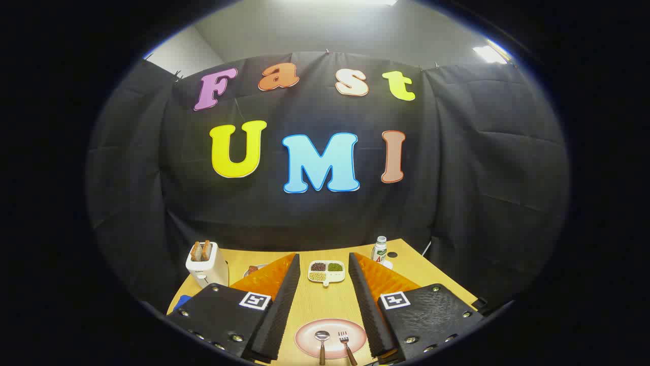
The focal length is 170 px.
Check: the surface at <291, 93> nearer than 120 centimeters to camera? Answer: yes
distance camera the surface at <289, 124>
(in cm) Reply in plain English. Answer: The surface at <289, 124> is at a depth of 65.0 centimeters.
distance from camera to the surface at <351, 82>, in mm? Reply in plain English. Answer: In camera coordinates, the surface at <351, 82> has a depth of 645 millimeters.
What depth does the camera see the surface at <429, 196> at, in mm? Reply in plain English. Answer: The surface at <429, 196> sits 836 millimeters from the camera.
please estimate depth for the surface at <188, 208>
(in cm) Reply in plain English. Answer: The surface at <188, 208> lies at roughly 63.9 centimeters from the camera.
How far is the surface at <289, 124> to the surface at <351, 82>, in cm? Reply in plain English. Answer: The distance separating the surface at <289, 124> and the surface at <351, 82> is roughly 39.4 centimeters.
